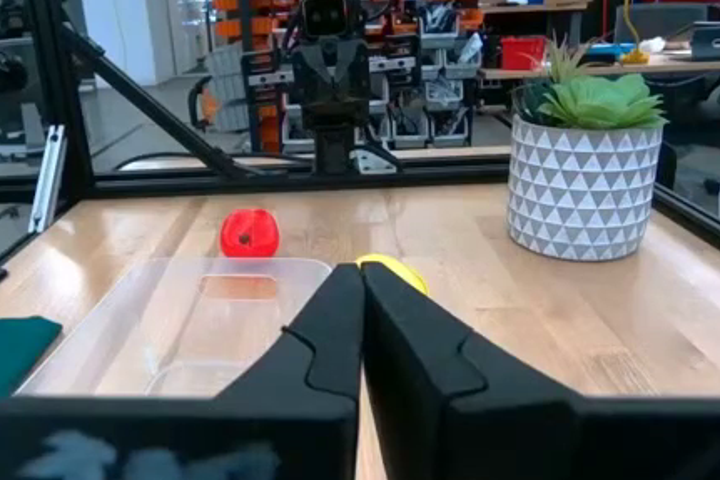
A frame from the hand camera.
1. Question for the scene: gripper goes 0.5 metres ahead in its facing direction — is the red fruit still beyond it? Reply YES or NO.
NO
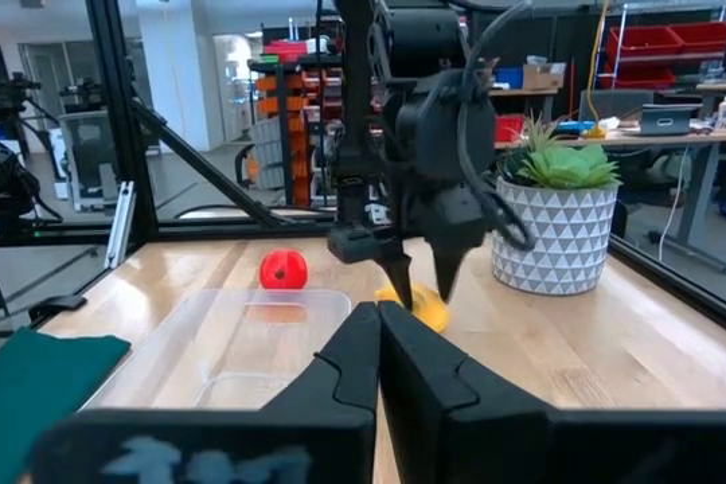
2. Question for the scene: gripper goes 0.2 metres ahead in its facing direction — is the red fruit still beyond it? Reply YES or NO.
YES
